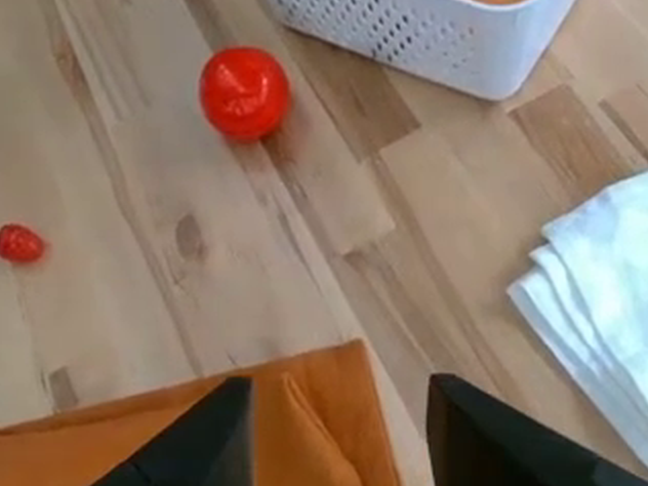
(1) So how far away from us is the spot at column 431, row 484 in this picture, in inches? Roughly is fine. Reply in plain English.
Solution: In this image, the depth of the spot at column 431, row 484 is roughly 12in.
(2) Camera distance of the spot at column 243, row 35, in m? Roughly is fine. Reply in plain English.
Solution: From the lens, the spot at column 243, row 35 is about 0.46m away.
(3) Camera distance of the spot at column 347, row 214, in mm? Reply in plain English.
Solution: The spot at column 347, row 214 is at a depth of 389mm.
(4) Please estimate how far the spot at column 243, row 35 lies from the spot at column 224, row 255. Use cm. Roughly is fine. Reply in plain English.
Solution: From the spot at column 243, row 35 to the spot at column 224, row 255 it is 16cm.
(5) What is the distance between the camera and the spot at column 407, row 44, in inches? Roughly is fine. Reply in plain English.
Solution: The spot at column 407, row 44 appears at a camera distance of 15in.
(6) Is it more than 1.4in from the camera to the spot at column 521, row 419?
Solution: yep
